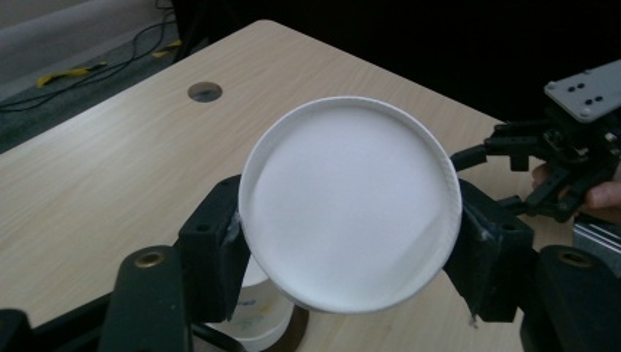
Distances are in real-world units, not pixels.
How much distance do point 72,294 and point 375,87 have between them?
1.553 ft

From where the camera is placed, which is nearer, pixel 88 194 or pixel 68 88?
pixel 88 194

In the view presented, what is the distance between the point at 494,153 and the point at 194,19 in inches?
49.39

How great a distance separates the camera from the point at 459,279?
84 mm

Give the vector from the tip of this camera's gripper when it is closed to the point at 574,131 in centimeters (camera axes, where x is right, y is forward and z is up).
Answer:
(22.2, 16.3, 4.5)

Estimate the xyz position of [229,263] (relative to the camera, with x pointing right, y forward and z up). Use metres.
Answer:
(-0.019, 0.075, -0.021)

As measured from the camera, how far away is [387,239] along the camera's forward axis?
8.1 cm

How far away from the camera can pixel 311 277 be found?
7.9 centimetres

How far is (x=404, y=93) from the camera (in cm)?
52.3

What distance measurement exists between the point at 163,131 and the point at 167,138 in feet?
0.051

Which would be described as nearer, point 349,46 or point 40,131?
point 349,46

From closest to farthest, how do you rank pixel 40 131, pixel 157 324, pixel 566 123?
pixel 157 324
pixel 566 123
pixel 40 131

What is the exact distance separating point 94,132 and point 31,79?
1.500m

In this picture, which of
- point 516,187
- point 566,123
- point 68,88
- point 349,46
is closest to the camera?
point 566,123

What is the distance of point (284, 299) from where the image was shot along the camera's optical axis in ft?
0.679

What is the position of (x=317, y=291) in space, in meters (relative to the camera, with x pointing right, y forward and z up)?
(0.002, 0.078, -0.028)

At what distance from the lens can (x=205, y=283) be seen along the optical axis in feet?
0.234

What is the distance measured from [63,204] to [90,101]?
4.319ft

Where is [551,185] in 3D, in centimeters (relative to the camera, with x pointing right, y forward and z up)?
(21.8, 28.3, -0.9)

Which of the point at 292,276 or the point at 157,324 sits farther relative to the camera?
the point at 292,276

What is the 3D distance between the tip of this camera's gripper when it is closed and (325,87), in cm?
42.2

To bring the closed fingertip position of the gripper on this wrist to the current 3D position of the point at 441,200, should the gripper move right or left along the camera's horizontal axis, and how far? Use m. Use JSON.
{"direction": "right", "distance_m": 0.024}

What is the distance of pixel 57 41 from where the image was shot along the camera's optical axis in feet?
4.961

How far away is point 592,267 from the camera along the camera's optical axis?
61 millimetres

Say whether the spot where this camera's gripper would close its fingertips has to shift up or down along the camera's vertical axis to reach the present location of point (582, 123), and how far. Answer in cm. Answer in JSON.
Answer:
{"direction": "up", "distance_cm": 5.0}

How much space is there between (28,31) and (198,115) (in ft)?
5.284

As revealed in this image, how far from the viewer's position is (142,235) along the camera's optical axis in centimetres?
31.6
